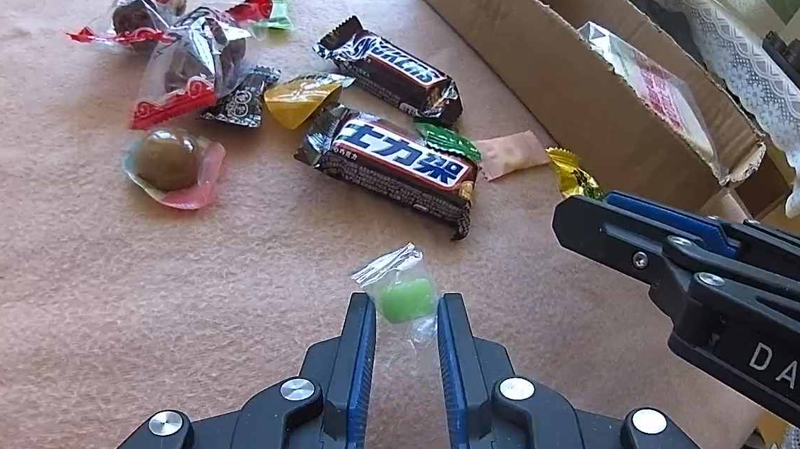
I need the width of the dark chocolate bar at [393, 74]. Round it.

about 3cm

